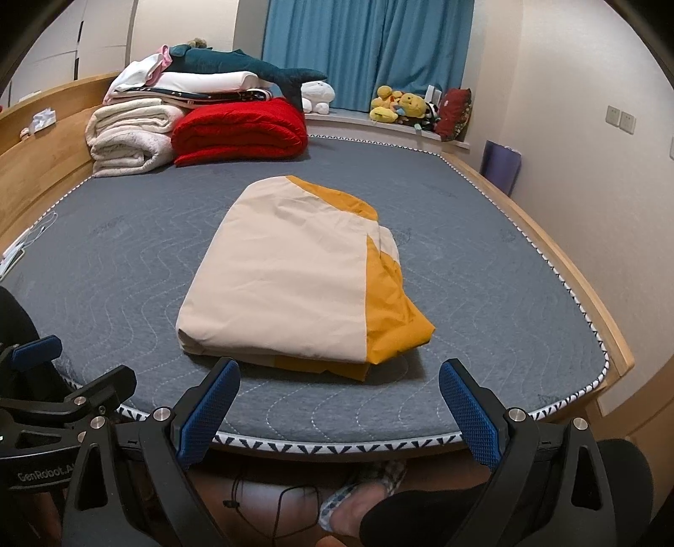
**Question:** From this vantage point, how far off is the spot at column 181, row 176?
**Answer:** About 79.5 cm.

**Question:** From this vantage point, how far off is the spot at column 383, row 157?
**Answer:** About 117.0 cm.

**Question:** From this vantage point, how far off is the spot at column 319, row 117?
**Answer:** About 130.4 cm.

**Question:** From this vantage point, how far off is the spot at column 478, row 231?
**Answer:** About 69.9 cm.

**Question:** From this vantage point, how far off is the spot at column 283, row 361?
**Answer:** About 29.6 cm.

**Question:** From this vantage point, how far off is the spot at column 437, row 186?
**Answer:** About 95.3 cm.

